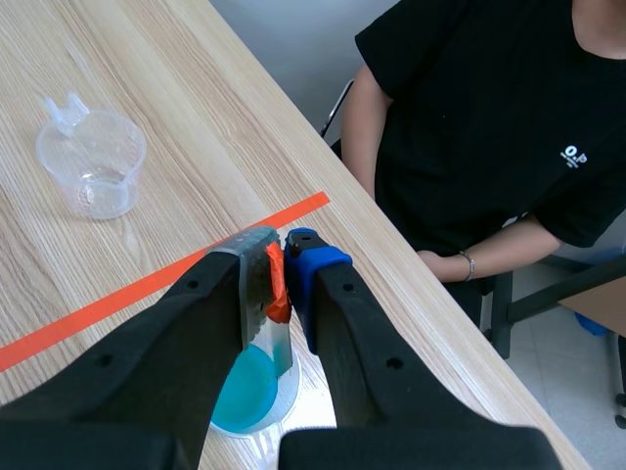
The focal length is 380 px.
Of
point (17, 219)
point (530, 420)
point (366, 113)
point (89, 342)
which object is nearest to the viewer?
point (89, 342)

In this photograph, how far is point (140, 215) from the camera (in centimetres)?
43.8

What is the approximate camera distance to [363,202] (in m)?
0.558

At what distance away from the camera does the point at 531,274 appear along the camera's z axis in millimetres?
1622

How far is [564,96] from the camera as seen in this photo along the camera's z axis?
0.534 meters

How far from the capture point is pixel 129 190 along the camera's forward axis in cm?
38.3

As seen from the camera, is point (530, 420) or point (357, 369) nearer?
point (357, 369)

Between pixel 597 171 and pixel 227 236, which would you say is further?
pixel 597 171

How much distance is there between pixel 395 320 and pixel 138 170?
34.2cm

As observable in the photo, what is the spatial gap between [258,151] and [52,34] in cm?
32.1

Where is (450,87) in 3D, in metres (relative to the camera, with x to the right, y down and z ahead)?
(0.210, -0.232, 0.607)

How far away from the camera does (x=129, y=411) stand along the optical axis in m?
0.061

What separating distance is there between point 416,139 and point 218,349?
2.103ft

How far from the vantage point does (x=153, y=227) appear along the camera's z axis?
43.7cm

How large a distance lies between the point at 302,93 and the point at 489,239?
59.9cm

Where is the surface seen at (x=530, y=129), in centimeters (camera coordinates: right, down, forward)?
(31.9, -15.6, 57.1)

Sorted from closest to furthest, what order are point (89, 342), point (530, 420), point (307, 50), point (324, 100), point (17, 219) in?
point (89, 342) → point (17, 219) → point (530, 420) → point (307, 50) → point (324, 100)

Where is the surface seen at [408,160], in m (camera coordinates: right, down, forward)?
(0.160, -0.130, 0.686)

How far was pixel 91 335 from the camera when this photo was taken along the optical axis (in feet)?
1.200

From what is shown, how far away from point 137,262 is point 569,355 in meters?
1.674

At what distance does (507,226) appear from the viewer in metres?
0.728

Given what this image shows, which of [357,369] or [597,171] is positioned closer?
[357,369]

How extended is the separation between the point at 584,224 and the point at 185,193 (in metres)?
0.661
